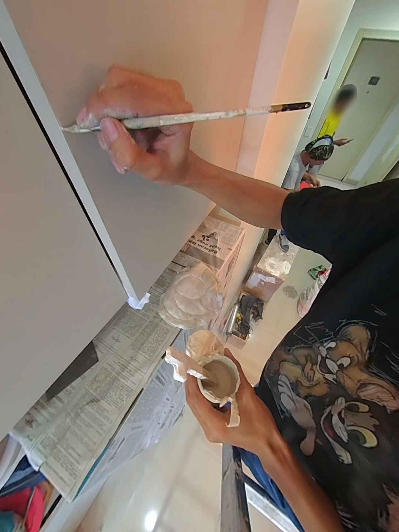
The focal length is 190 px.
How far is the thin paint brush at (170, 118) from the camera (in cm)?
15.1
